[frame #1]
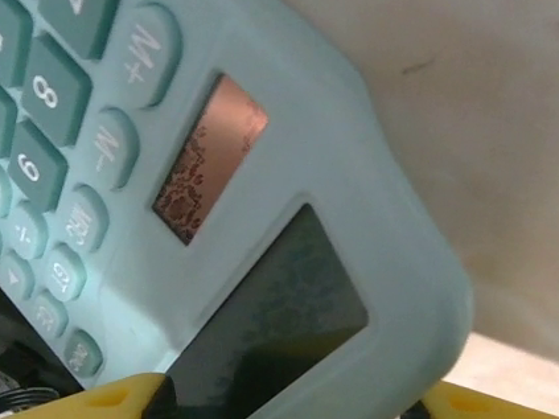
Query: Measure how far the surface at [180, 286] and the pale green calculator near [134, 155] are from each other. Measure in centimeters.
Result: 2.6 cm
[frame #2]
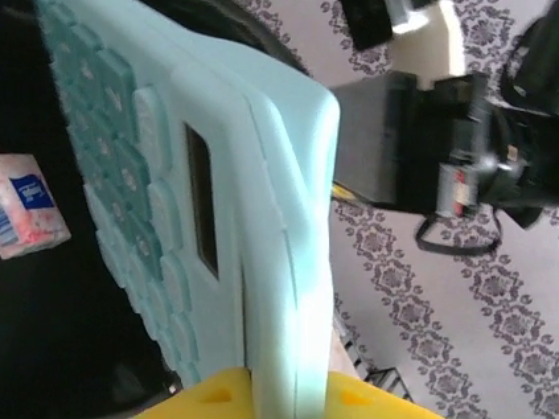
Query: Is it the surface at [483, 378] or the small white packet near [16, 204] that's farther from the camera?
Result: the surface at [483, 378]
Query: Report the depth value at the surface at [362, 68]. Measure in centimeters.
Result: 71.7 cm
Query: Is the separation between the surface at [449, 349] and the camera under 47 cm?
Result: nope
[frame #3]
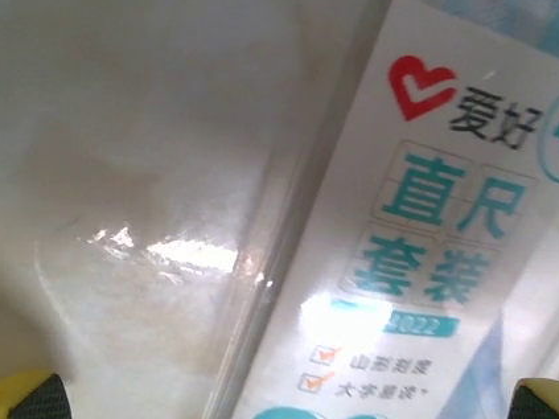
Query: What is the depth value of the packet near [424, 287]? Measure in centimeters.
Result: 10.2 cm
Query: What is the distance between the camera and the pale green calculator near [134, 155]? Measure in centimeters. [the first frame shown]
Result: 9.5 cm
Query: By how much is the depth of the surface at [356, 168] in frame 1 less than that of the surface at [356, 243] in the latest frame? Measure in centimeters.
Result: 2.4 cm
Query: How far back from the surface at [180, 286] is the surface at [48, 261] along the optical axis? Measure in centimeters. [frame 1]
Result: 2.3 cm
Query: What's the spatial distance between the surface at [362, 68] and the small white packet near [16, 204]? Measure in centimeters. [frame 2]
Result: 49.6 cm
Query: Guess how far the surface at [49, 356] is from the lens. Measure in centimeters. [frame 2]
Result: 35.8 cm
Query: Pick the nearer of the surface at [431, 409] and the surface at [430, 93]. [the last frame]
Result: the surface at [430, 93]
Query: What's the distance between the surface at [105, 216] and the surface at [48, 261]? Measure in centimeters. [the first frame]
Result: 2.7 cm
